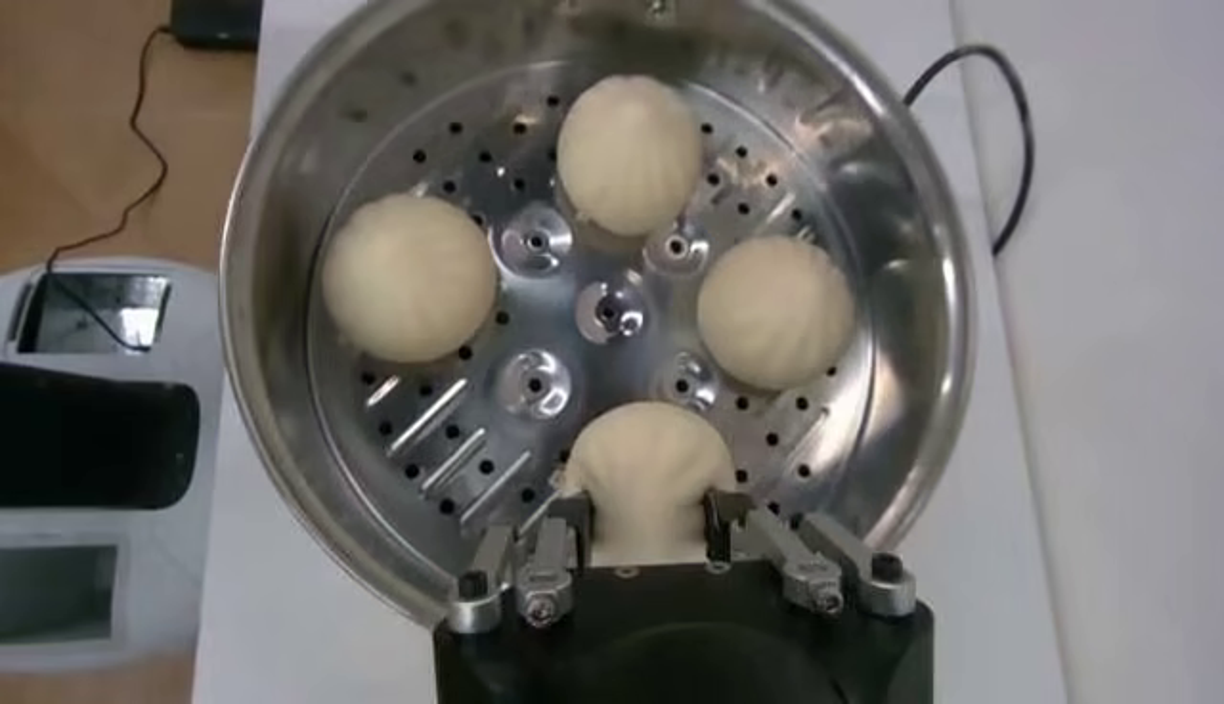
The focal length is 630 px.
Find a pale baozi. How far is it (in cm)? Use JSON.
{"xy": [410, 272], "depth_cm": 26.3}
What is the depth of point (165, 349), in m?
0.892
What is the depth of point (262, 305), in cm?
24.1
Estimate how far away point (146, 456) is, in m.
0.814
